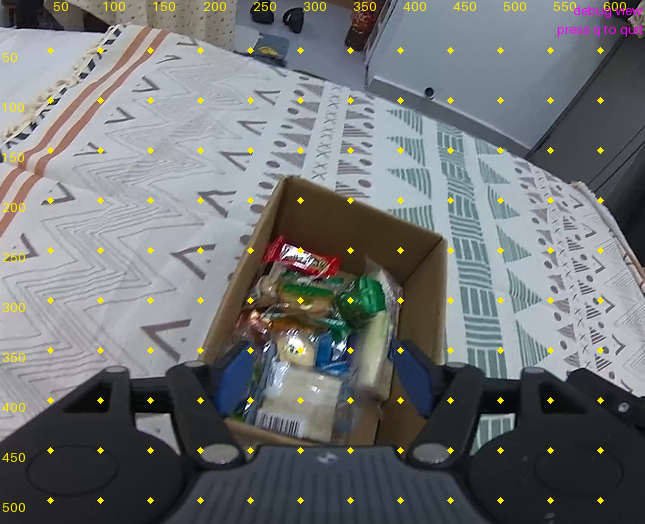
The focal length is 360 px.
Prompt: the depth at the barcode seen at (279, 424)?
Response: 0.22 m

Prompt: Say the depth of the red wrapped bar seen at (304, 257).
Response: 0.33 m

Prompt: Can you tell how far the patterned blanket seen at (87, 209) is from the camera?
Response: 0.32 m

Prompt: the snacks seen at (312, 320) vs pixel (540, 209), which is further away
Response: Pixel (540, 209)

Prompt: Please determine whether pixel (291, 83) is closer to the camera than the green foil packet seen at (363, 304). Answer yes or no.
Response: No

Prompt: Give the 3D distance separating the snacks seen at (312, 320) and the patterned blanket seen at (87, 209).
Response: 0.27 m

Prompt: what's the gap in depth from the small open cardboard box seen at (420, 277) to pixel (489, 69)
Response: 0.97 m

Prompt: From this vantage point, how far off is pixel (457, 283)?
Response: 0.41 m

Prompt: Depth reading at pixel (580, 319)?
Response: 0.45 m

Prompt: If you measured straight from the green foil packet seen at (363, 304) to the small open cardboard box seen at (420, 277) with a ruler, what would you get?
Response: 0.08 m

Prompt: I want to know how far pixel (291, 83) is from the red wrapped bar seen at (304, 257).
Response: 0.36 m

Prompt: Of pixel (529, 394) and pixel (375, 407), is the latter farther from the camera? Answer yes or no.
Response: Yes

